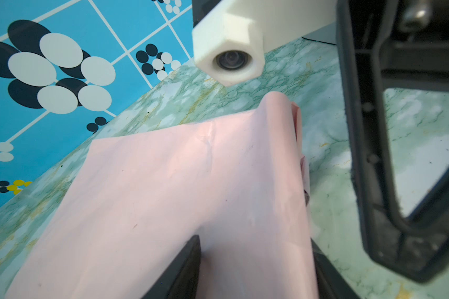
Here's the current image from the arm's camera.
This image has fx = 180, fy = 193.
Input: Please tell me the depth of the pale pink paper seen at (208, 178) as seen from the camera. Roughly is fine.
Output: Maybe 12 cm.
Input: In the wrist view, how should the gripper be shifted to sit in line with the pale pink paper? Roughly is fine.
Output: Slide 3 cm left and 2 cm up.
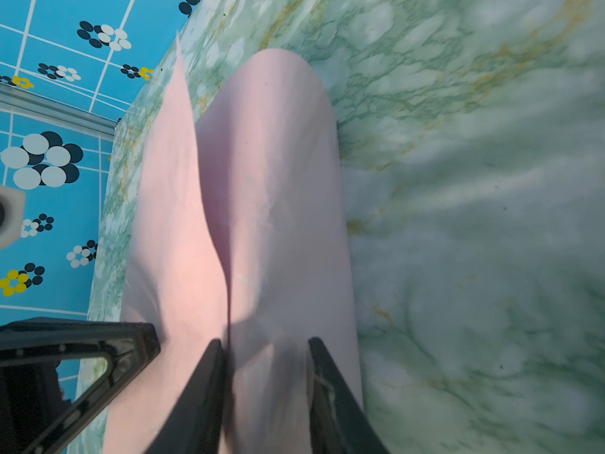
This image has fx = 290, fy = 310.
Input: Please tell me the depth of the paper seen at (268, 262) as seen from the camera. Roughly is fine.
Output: Maybe 10 cm.
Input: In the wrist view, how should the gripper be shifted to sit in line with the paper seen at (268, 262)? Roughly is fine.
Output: Slide 0 cm right and 2 cm up.
